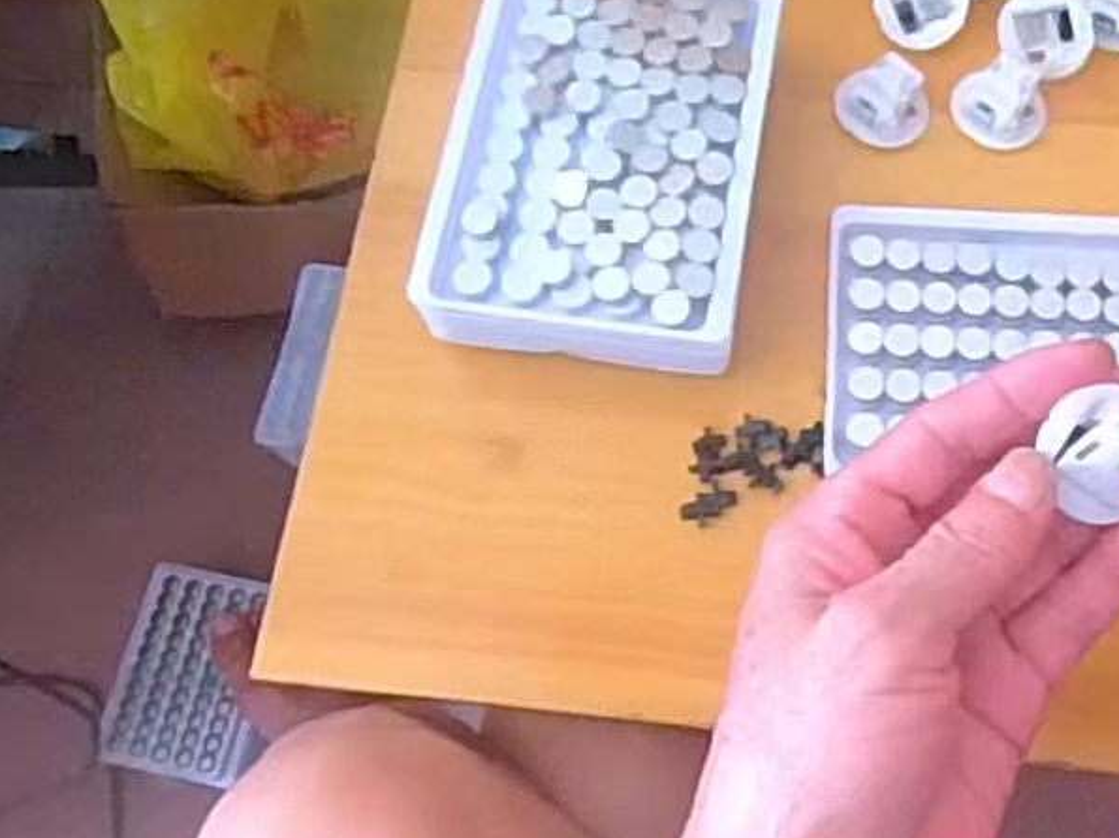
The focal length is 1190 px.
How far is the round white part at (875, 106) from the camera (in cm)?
41.5
